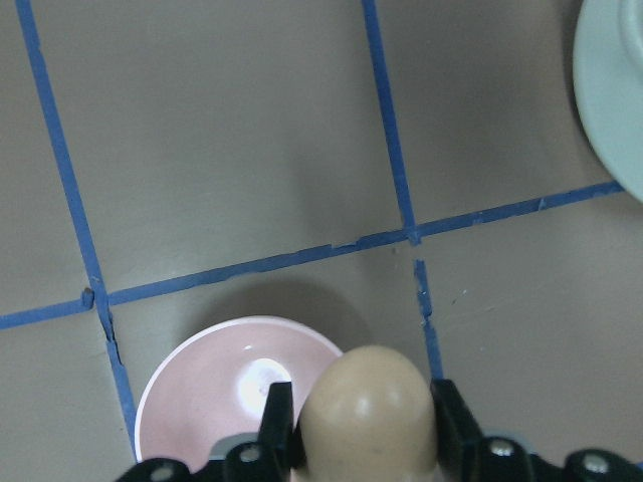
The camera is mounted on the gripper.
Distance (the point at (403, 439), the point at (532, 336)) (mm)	281
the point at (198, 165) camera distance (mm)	342
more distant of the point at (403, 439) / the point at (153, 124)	point at (153, 124)
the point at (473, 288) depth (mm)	367
